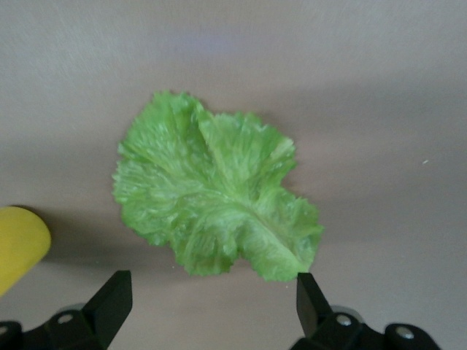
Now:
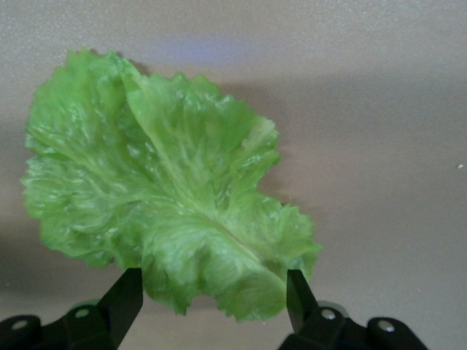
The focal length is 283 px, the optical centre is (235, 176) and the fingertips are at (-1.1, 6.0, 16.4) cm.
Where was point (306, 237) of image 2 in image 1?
[313, 220]
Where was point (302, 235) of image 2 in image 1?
[310, 219]
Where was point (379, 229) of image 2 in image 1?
[369, 210]
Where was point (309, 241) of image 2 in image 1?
[314, 224]
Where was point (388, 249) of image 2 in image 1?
[375, 225]
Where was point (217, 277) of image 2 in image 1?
[251, 246]
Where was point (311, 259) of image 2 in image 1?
[316, 239]
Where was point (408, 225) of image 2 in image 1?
[390, 206]
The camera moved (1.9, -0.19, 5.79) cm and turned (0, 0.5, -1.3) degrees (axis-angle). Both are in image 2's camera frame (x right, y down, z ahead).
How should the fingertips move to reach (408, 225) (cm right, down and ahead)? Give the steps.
Same point in image 1: (390, 206)
Lens distortion: small
With the camera's turn undone = (390, 206) rotated by (0, -0.5, 1.3) degrees = (386, 209)
Shift in x = 386 − 408 = -22 px
Pixels from centre = 386 − 235 = 151 px
Depth = (focal length × move right − pixels from centre × move ahead) ÷ shift = (283 × 1.9 − 151 × 5.79) ÷ (-22) = (537.7 − 874.29) ÷ (-22) = -336.59 ÷ (-22) = 15.3 cm
Right of the camera ≈ 9.5 cm
Down from the camera ≈ 2.7 cm
Offset = (right, down, depth) − fingertips = (9.5, 2.7, 15.3) − (-1.1, 6.0, 16.4) = (10.6, -3.3, -1.1) cm
Would the fingertips close on that exact spot? no
